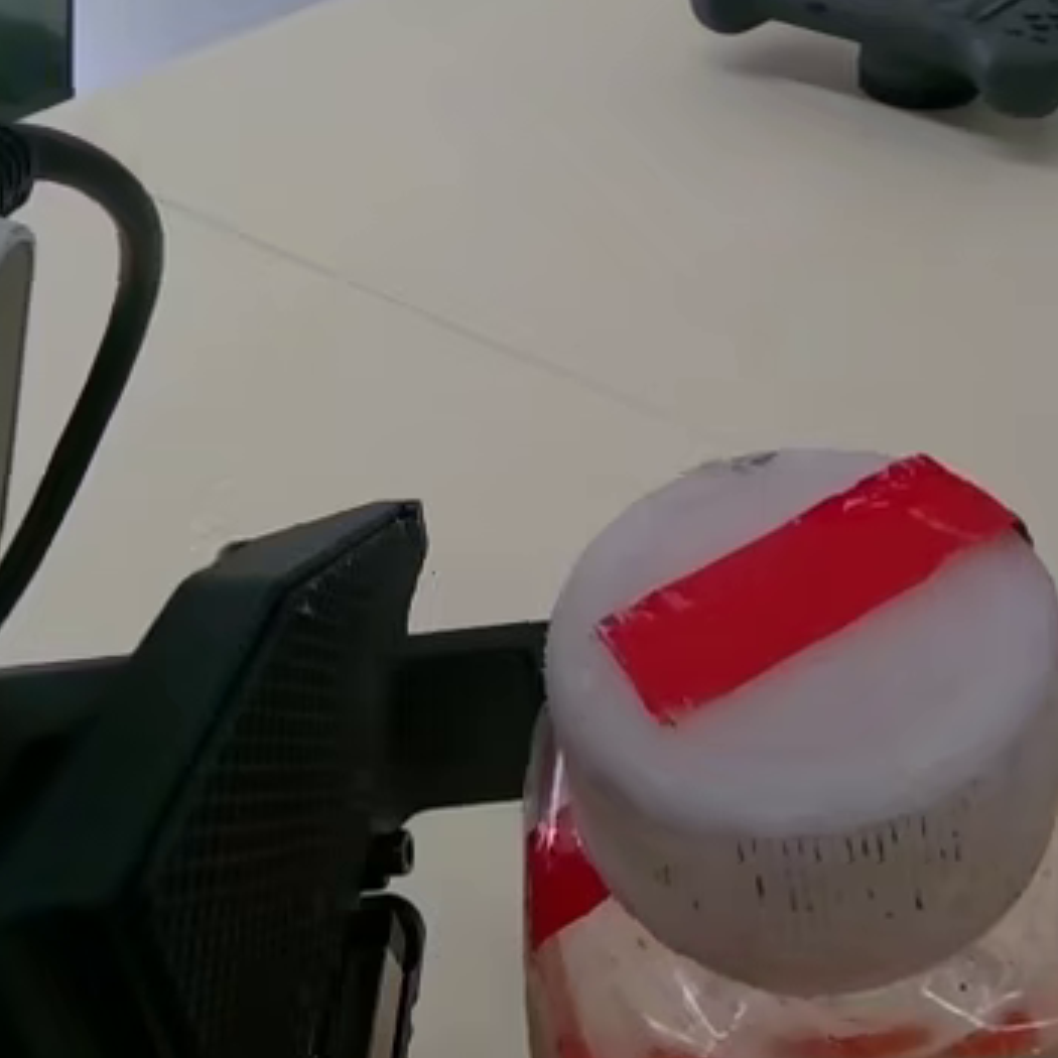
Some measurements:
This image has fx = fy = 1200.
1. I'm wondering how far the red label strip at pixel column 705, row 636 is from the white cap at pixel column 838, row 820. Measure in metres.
0.016 m
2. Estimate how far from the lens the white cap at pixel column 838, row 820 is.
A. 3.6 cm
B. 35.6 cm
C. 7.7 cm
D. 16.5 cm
C
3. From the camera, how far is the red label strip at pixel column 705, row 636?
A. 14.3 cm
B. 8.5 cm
B
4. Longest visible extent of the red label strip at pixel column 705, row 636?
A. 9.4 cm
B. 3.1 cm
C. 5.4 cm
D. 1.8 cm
B
